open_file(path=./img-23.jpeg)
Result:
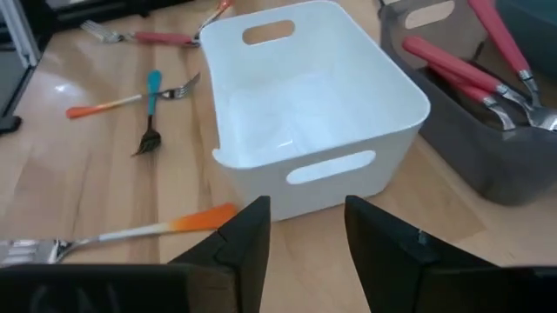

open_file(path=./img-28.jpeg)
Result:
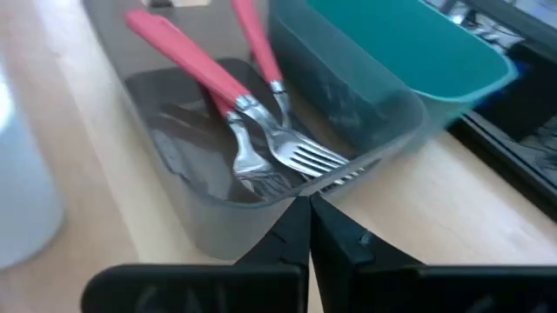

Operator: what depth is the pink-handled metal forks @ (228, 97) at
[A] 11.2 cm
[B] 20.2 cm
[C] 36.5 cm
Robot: B
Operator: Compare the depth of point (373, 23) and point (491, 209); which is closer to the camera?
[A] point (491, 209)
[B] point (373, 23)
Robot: A
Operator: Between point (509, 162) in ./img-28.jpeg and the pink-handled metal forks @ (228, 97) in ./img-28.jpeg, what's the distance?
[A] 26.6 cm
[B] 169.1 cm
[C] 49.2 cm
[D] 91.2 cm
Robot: A
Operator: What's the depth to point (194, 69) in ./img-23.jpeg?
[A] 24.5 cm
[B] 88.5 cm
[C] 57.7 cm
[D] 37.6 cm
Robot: D
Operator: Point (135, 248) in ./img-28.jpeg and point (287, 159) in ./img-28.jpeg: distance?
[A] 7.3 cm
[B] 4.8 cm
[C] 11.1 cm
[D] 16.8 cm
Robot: C
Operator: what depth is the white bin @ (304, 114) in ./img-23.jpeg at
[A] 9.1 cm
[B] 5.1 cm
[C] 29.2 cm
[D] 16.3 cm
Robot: C
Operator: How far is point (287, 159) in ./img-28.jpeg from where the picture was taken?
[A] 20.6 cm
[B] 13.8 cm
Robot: A
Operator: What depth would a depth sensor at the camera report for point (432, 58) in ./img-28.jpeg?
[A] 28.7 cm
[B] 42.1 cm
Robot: A
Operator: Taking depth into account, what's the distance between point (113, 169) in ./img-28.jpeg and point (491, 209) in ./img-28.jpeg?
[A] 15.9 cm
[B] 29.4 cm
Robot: B
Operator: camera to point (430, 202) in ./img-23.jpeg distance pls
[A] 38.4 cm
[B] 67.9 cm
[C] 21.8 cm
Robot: C
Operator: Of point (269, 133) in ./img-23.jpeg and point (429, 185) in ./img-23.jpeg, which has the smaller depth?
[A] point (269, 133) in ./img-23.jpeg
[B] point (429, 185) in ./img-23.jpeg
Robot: B
